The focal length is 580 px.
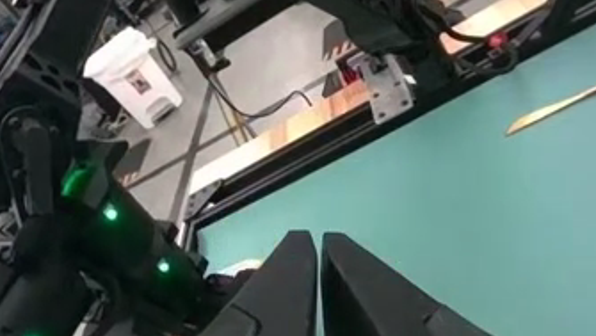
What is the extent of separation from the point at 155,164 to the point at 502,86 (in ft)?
10.078

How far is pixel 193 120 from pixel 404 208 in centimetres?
322.7

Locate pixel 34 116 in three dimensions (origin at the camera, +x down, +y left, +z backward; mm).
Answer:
(-29, 147, -311)

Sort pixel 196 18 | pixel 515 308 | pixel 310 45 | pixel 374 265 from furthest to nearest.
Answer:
pixel 310 45, pixel 196 18, pixel 515 308, pixel 374 265

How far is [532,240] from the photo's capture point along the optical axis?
1.578ft

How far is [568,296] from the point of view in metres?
0.429

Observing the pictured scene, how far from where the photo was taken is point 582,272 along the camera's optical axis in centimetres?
43.6

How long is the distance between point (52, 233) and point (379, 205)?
379 millimetres

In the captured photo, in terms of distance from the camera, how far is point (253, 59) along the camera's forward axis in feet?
12.733

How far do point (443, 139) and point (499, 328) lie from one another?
0.830 feet

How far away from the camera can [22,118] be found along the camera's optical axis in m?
0.306

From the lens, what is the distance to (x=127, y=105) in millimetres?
3973

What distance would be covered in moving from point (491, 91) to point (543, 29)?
3.49 inches

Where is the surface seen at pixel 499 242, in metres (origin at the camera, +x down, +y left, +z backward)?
(0.063, -0.169, -0.499)

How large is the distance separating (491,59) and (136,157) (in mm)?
3405

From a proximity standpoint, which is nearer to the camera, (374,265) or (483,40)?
(374,265)

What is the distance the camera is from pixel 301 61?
341.7 centimetres

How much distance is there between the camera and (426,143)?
25.82 inches

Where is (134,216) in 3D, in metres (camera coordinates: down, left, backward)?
(0.030, 0.103, -0.357)

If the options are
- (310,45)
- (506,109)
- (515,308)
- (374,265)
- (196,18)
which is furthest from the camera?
(310,45)

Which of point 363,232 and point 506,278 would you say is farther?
point 363,232

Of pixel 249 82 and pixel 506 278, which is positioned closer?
pixel 506 278

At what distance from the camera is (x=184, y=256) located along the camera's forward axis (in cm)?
39.9
